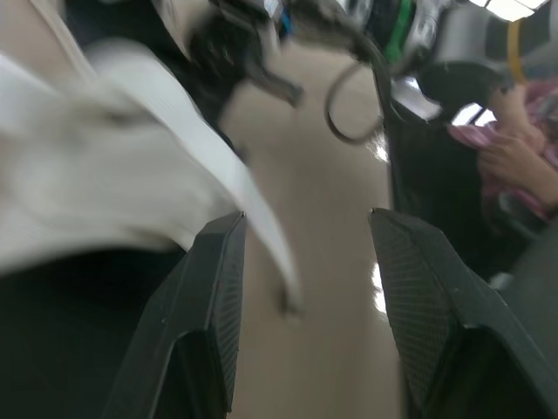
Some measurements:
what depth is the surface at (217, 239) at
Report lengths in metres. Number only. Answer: 0.075
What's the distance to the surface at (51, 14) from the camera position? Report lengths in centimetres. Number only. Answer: 26.4
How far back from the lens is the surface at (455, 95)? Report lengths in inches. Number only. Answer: 13.4
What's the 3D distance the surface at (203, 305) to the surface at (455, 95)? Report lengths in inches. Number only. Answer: 14.3
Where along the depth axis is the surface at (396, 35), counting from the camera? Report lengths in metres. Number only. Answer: 0.293
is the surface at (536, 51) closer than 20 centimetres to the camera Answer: No
